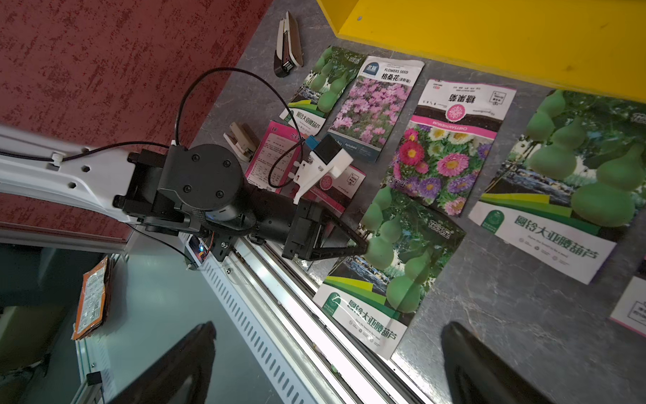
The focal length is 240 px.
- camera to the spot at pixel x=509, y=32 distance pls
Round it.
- 32 cm
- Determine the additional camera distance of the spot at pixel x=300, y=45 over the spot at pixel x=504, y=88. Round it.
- 23 cm
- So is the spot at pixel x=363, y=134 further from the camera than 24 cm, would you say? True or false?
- True
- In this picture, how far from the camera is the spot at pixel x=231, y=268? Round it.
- 47 cm
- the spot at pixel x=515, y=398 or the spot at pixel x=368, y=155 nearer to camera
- The spot at pixel x=515, y=398
